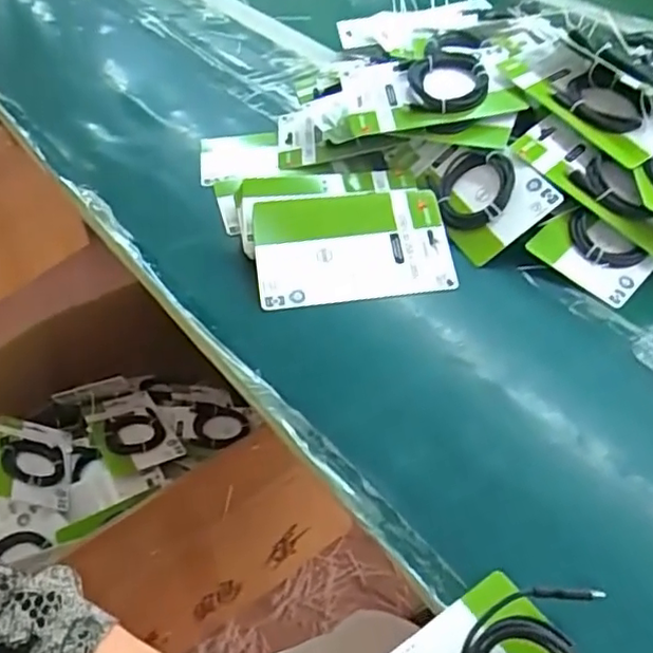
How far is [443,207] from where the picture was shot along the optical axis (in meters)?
0.68

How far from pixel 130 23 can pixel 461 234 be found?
2.532 ft

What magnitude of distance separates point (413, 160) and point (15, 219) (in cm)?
124.2

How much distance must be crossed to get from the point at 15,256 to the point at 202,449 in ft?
3.42

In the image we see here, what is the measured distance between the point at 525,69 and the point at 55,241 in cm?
137.2

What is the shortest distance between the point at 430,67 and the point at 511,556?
0.52 meters

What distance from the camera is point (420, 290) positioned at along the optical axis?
2.001 ft

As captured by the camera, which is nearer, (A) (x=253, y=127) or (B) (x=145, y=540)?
(B) (x=145, y=540)

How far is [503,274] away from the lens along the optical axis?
24.48 inches

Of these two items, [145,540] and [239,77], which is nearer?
[145,540]

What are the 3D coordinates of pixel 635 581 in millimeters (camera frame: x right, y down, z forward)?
(196, 162, 415)

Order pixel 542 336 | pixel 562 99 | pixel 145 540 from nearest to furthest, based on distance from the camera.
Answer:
pixel 542 336 → pixel 562 99 → pixel 145 540

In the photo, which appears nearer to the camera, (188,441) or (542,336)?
(542,336)

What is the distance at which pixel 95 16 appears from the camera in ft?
3.76

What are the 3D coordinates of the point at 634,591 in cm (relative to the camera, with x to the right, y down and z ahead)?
(19.4, 16.7, 41.1)

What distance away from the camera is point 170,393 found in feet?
3.48

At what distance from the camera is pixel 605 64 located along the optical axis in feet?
2.17

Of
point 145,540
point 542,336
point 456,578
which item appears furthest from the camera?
point 145,540

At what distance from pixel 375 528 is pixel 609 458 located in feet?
0.61

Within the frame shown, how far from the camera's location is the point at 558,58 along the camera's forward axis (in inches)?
27.91

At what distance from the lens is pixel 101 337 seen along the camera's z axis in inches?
37.97

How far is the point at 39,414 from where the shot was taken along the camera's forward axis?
3.171 ft

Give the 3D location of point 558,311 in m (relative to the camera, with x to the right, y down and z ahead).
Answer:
(0.210, -0.014, 0.591)
